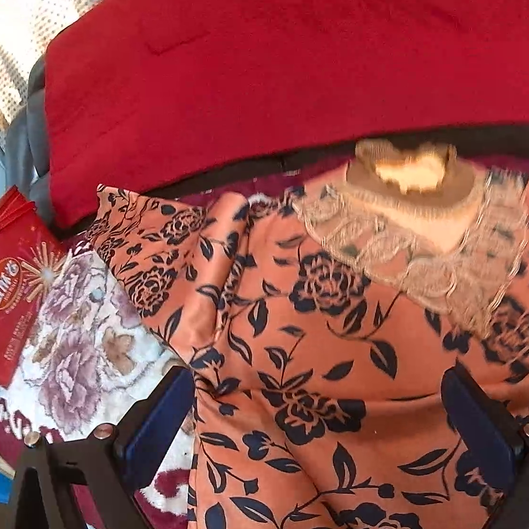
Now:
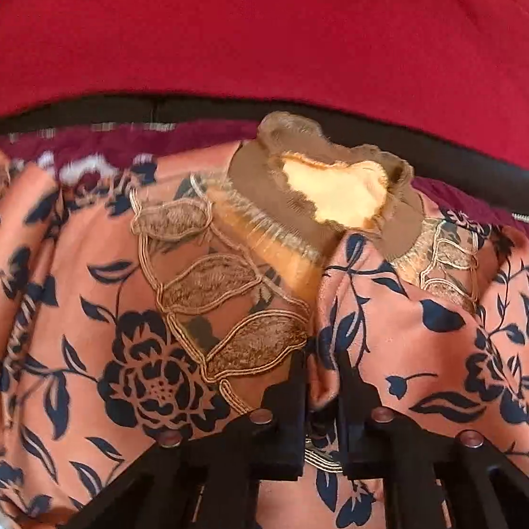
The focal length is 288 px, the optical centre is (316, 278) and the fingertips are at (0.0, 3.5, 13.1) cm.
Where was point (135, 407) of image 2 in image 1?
[315, 299]
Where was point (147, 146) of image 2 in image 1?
[288, 183]
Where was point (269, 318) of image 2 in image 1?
[388, 238]
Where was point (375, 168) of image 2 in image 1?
[432, 156]
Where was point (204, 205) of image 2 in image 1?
[338, 198]
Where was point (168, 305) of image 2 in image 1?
[330, 245]
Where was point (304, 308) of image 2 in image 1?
[406, 230]
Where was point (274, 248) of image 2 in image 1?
[383, 207]
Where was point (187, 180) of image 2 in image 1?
[325, 189]
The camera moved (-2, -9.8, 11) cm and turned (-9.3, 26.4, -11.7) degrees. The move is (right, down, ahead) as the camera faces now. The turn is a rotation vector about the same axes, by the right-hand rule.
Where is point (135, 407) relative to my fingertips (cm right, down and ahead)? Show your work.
Same point in image 1: (315, 299)
Lens distortion: too large to triangulate
Estimated depth ≈ 11.4 cm
Right of the camera ≈ -9.2 cm
Down from the camera ≈ 6.5 cm
Offset = (right, down, depth) − fingertips = (-9.2, 6.5, 11.4) − (0.0, 3.5, 13.1) = (-9.2, 3.0, -1.7) cm
Would the fingertips close on that exact spot? no
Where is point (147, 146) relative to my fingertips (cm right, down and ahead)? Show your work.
Same point in image 1: (288, 183)
Lens distortion: too large to triangulate
Estimated depth ≈ 22.6 cm
Right of the camera ≈ -16.7 cm
Down from the camera ≈ -13.1 cm
Offset = (right, down, depth) − fingertips = (-16.7, -13.1, 22.6) − (0.0, 3.5, 13.1) = (-16.7, -16.6, 9.5) cm
Would the fingertips close on that exact spot? no
